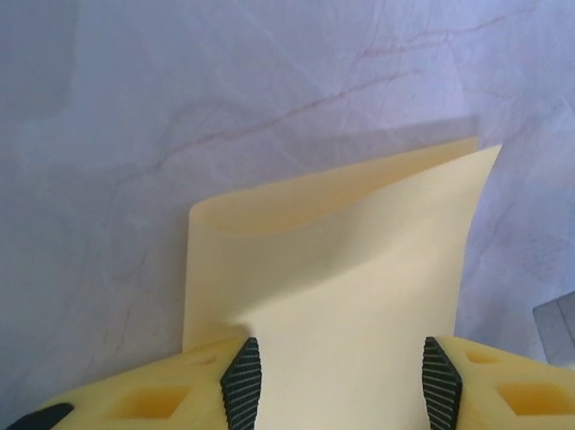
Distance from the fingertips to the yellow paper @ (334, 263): two centimetres.
